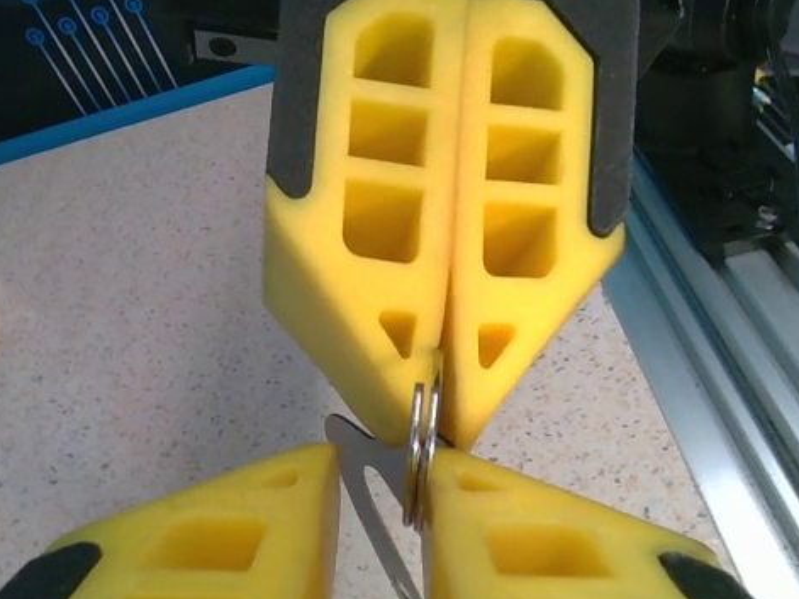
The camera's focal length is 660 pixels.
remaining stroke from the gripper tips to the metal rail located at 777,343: 18.8 centimetres
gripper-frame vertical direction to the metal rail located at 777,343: Down
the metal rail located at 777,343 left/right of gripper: Right
